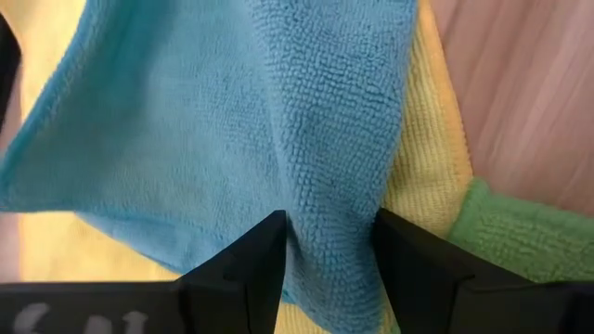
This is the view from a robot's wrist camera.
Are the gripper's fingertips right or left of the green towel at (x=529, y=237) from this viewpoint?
Left.

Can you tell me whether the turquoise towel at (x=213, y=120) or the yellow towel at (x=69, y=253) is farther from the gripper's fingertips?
The yellow towel.

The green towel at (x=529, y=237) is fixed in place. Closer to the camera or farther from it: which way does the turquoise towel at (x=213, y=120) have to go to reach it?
Closer.

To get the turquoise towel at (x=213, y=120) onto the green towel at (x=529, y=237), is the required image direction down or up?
Down.

